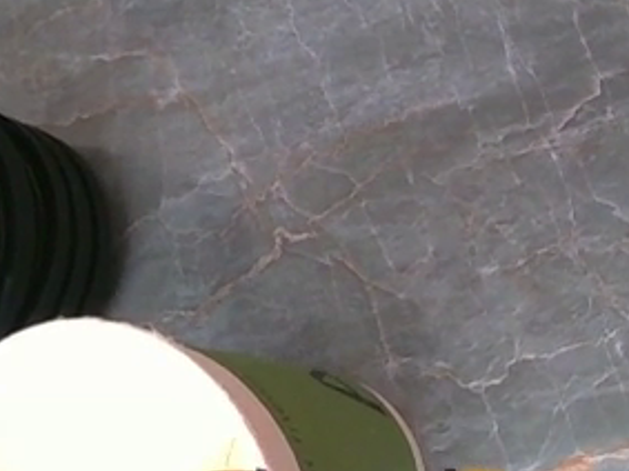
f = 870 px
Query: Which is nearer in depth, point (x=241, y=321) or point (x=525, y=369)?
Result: point (x=525, y=369)
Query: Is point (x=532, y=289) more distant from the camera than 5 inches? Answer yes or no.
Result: yes
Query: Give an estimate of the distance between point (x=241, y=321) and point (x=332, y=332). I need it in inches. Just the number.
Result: 1.2
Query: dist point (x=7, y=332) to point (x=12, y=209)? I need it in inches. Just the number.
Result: 1.4
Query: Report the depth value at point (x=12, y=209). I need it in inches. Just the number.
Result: 9.6
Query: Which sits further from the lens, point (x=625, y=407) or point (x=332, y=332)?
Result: point (x=332, y=332)
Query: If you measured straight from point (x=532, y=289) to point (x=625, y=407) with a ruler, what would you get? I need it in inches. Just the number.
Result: 1.5
